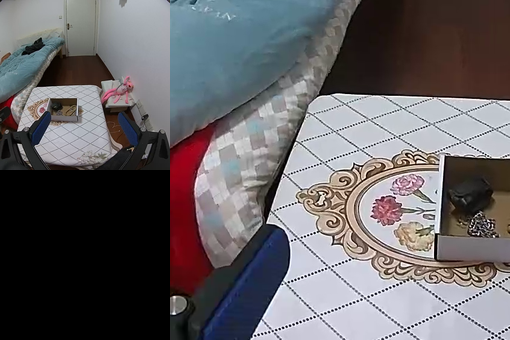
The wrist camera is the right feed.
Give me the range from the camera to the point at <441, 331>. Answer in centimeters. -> 39.0 cm
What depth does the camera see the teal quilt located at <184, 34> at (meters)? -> 0.557 m
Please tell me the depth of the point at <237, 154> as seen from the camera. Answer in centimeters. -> 58.3 cm
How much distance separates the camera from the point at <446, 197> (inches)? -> 19.6 in
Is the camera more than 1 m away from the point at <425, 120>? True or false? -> false
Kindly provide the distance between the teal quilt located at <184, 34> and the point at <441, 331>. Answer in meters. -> 0.577 m
